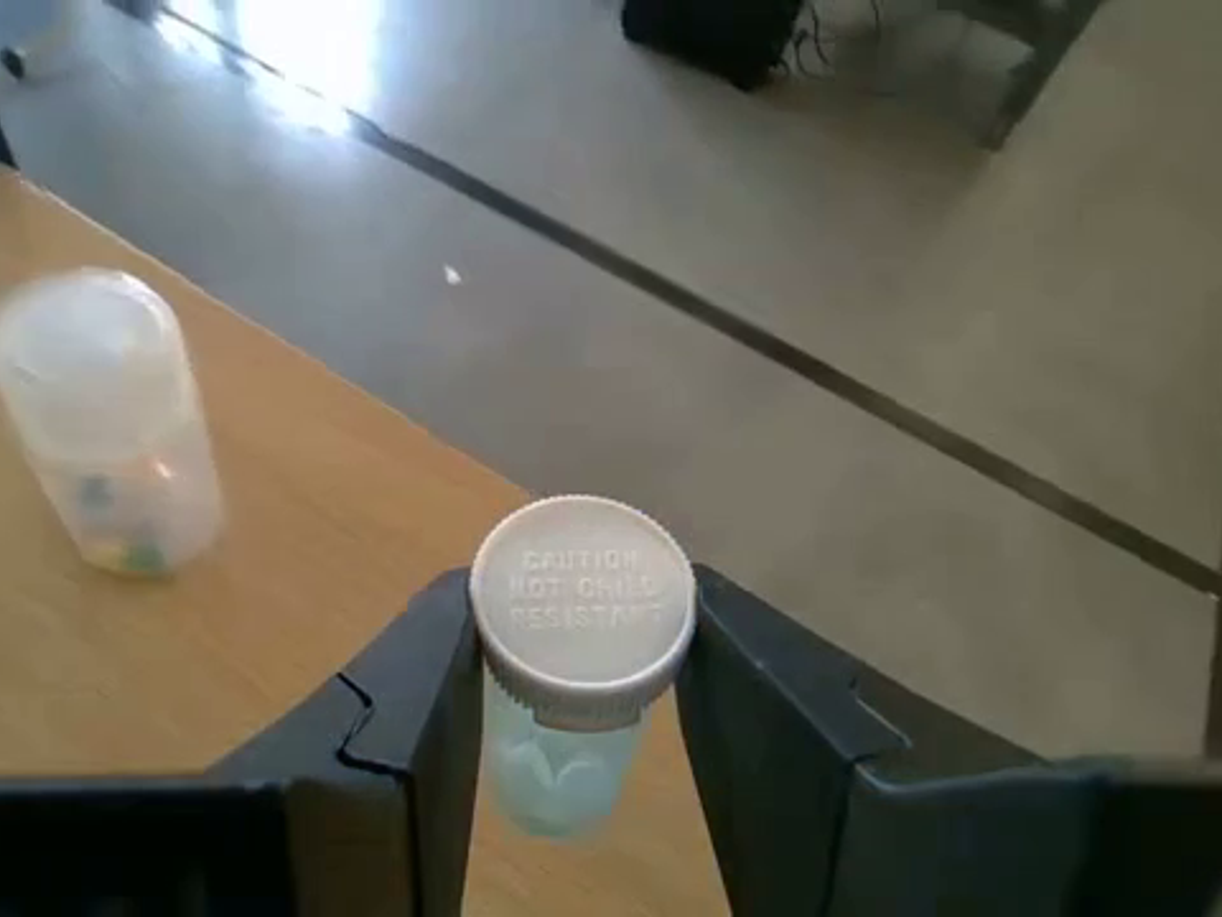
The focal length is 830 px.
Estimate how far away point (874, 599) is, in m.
1.367
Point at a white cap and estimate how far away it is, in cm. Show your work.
Pixel: (581, 571)
Edge pixels: (581, 497), (581, 729)
Size in the image = 729 - 497 = 232 px
Real size ≈ 2.7 cm
Depth = focal length * real size / size in the image = 830 * 2.7 / 232 = 9.7 cm
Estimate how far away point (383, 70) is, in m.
2.147
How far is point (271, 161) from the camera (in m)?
1.848
